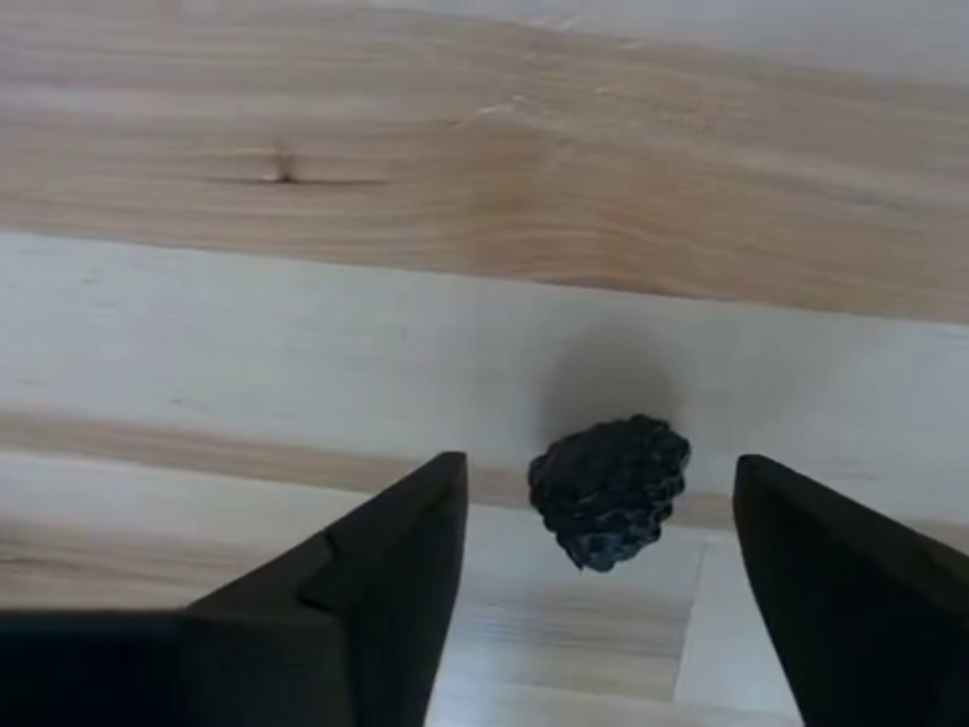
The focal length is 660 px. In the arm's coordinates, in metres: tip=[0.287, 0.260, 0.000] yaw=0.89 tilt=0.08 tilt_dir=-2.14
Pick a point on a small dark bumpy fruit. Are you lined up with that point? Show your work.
Small dark bumpy fruit: pixel (610, 489)
Where the gripper would land: (604, 476)
Error right in the picture ≈ 0.000 m
Error up in the picture ≈ 0.001 m
Picture right, in the arm's axes = (cos(yaw), sin(yaw)) = (cos(0.89), sin(0.89)) = (0.629, 0.777)
Picture up, in the arm's axes = (-sin(yaw), cos(yaw)) = (-0.777, 0.629)
Move = error right * picture right + error up * picture up = 0.000 * (0.629, 0.777) + 0.001 * (-0.777, 0.629) = (-0.001, 0.001) m
Target = tip + move = (0.287, 0.260) + (-0.001, 0.001) = (0.286, 0.261) m
Length of the move = sqrt((-0.001)^2 + 0.001^2) = 0.001 m
Lined up (within 0.02 m)? 0.001 < 0.02, so yes
